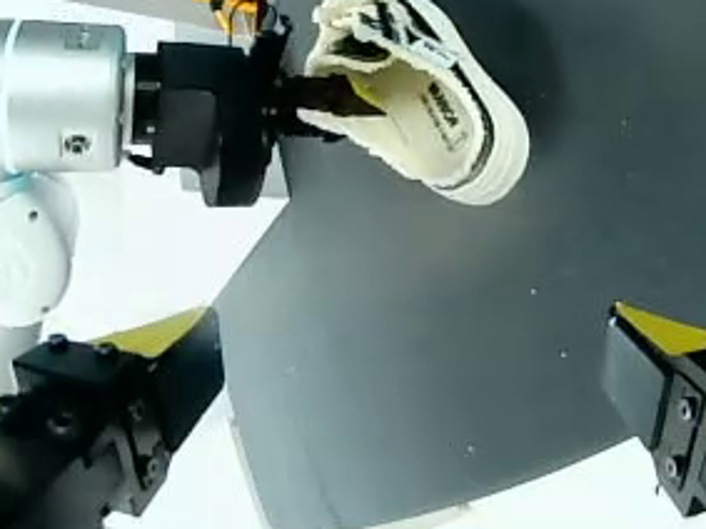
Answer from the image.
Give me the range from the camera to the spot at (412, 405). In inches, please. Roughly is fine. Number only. 18
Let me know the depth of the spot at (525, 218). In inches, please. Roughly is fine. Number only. 14
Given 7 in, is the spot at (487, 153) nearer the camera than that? no
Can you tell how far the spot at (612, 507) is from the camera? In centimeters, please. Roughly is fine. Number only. 106
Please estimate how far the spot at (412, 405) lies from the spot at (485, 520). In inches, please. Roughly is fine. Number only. 46
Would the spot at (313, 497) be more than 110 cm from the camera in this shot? no
